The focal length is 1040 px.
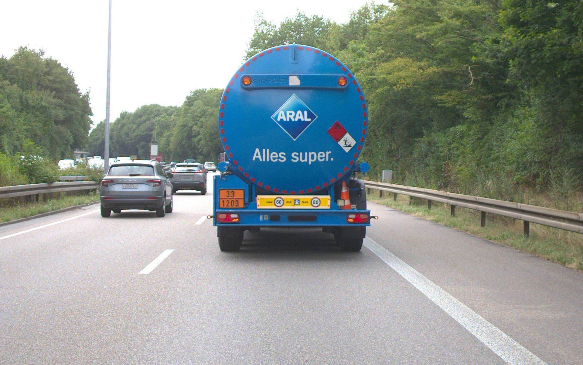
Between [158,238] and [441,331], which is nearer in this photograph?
[441,331]

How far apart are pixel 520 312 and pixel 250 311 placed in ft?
9.27

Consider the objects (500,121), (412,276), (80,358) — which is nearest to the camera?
(80,358)

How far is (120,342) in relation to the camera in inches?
346

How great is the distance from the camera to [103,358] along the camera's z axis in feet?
26.4

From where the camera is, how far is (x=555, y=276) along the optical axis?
47.3 feet

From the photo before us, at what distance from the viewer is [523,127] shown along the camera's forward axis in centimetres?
3684

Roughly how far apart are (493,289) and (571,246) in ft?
19.5

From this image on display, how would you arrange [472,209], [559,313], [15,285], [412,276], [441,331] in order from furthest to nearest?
[472,209]
[412,276]
[15,285]
[559,313]
[441,331]

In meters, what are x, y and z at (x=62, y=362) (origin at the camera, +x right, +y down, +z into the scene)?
(-1.74, 1.39, 7.97)

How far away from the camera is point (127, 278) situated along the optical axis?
540 inches

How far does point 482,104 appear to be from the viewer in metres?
41.6

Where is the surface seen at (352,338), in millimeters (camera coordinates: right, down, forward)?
(555, 1387, 9106)

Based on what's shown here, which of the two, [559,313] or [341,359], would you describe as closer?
[341,359]

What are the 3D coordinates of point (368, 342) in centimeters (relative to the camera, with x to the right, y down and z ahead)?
(68, 140, 900)

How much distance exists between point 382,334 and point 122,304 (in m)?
3.19

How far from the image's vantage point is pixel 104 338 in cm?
906

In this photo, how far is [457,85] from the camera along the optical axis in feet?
165

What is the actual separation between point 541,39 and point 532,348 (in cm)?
2427

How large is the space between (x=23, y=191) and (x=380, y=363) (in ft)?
73.0

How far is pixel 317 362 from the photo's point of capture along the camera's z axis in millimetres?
8084

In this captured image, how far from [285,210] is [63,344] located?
7.26 meters

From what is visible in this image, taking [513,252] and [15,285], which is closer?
[15,285]
